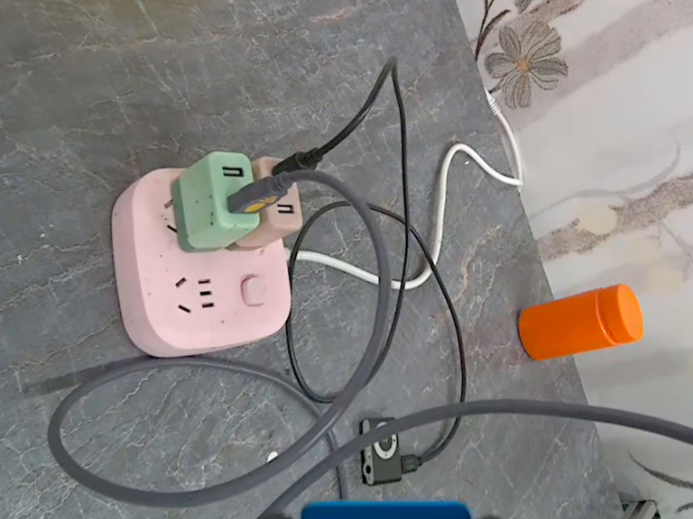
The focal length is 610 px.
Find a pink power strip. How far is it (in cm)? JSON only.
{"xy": [211, 300], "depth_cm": 34.2}
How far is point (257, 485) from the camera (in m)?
0.340
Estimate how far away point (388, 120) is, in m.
0.576
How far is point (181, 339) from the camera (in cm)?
32.2
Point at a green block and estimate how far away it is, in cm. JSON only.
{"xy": [217, 177], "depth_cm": 31.6}
